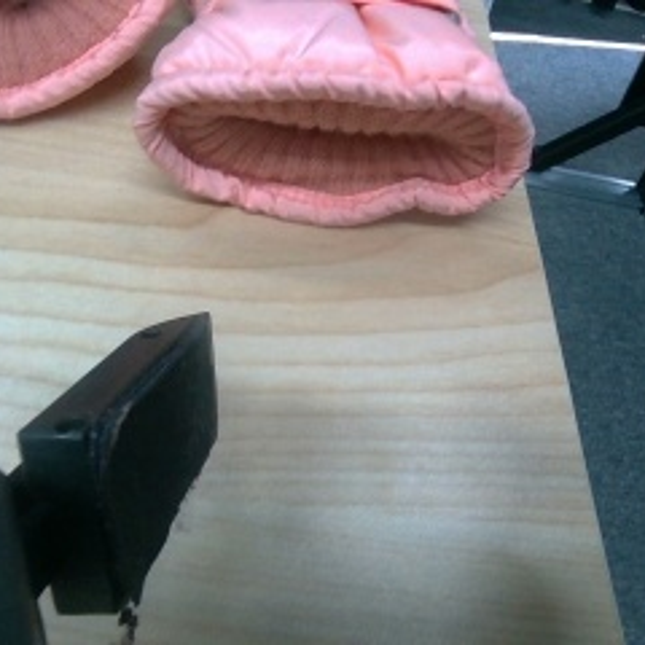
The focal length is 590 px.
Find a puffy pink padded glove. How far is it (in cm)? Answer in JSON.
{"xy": [331, 114], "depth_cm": 14.1}
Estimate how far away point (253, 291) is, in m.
0.147
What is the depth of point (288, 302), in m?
0.147
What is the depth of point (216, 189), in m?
0.159
